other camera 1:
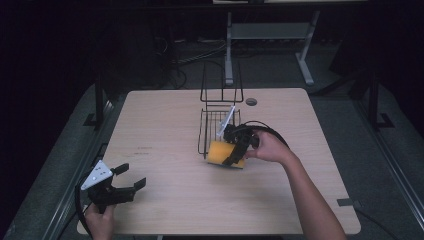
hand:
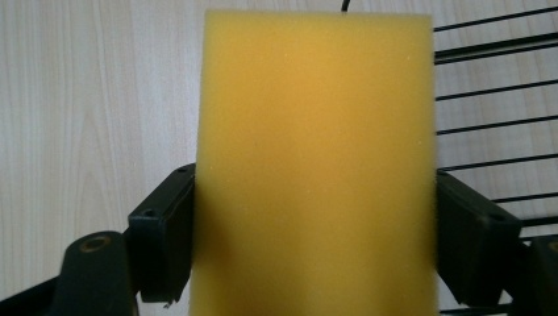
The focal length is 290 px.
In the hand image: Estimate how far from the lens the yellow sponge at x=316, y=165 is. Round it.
about 3 in

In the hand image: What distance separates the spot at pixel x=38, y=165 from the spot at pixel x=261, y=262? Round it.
about 8 in

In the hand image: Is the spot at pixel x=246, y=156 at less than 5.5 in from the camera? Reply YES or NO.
YES

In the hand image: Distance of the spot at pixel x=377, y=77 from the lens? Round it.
about 3 in

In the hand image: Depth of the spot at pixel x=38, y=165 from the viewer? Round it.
about 8 in

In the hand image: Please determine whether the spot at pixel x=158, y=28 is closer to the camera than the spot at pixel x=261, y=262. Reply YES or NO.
NO

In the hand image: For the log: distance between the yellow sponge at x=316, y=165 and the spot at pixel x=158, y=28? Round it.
about 7 in

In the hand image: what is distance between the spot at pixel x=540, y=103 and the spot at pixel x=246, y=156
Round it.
about 8 in

